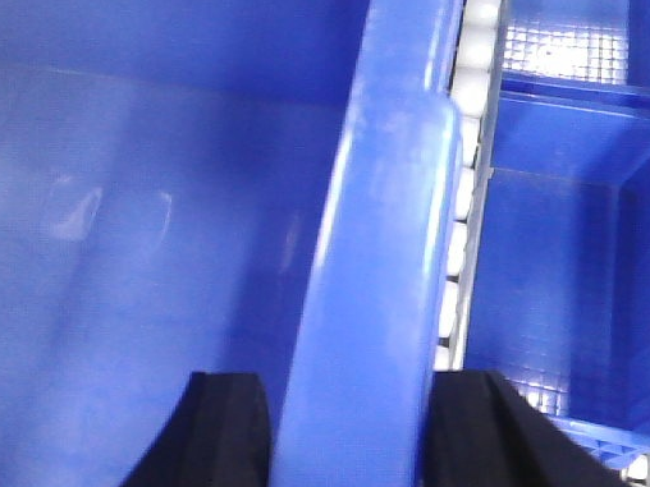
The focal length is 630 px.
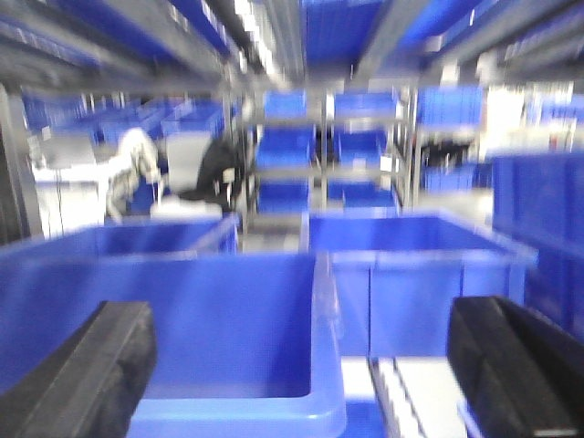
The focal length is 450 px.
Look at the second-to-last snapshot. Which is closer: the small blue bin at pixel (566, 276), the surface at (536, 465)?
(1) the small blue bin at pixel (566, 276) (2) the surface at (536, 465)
(2)

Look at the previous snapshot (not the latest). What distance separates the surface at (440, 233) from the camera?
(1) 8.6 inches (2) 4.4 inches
(2)

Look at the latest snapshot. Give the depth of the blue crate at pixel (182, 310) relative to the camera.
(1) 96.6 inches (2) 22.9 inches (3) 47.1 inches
(2)

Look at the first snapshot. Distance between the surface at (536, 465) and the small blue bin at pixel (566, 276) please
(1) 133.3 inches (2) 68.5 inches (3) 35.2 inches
(3)

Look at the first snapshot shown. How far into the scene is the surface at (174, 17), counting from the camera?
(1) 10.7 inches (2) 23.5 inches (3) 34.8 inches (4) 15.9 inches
(1)

